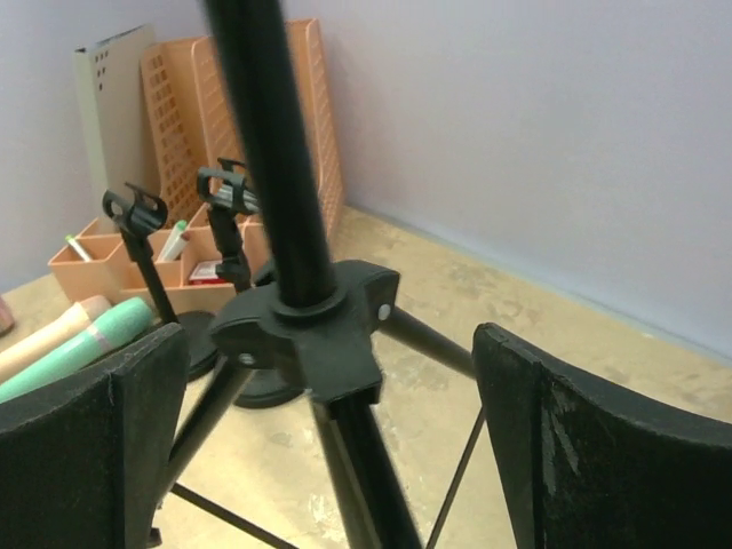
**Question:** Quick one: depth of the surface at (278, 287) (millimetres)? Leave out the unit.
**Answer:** 159

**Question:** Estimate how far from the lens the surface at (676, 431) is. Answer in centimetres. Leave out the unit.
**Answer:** 7.1

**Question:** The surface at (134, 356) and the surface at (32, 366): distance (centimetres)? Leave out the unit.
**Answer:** 51.6

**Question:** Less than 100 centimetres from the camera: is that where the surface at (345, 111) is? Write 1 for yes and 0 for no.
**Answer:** 1

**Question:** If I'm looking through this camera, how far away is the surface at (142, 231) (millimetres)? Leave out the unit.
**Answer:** 440

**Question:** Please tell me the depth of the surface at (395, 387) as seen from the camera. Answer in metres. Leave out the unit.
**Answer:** 0.475

